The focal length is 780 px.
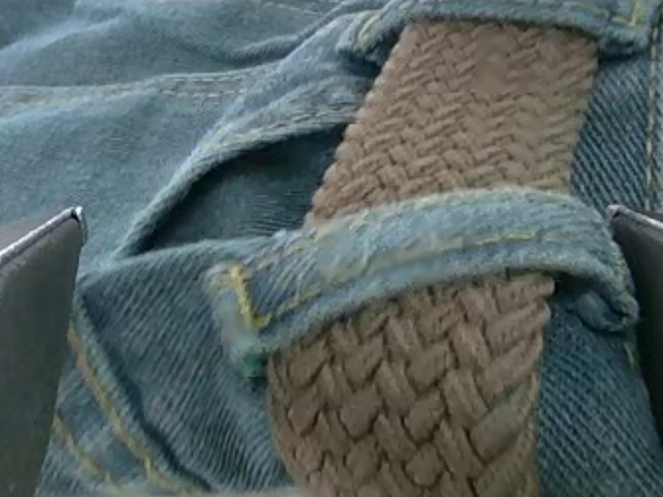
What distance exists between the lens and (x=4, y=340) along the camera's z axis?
0.073m

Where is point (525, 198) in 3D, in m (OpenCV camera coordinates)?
(0.023, -0.006, 0.095)

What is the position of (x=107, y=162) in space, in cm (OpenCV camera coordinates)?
(-5.0, -1.9, 17.0)

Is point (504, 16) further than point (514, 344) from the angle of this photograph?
Yes

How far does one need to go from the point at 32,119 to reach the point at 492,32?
123 millimetres

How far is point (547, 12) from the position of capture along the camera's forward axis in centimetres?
12.1

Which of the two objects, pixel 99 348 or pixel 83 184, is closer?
pixel 99 348

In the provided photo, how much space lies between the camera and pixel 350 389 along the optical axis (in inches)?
3.49

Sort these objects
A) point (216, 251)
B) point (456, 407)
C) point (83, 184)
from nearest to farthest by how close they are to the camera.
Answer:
point (456, 407) → point (216, 251) → point (83, 184)

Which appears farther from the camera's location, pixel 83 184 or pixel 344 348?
pixel 83 184

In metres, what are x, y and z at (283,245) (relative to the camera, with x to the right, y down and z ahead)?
(-0.006, -0.001, 0.098)

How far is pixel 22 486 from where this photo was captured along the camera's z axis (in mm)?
78

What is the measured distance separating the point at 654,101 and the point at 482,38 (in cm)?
2.7

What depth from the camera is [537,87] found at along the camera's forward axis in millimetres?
116

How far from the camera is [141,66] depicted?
199 mm

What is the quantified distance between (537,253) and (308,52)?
0.077m

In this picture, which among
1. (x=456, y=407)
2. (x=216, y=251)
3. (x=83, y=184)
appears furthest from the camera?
(x=83, y=184)

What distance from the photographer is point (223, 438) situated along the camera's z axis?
0.107m

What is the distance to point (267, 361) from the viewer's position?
9.5cm

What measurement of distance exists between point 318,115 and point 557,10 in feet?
0.138

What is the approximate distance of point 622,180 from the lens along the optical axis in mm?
111

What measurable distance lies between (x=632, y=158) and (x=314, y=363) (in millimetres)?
56

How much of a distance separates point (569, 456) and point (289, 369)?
0.033m
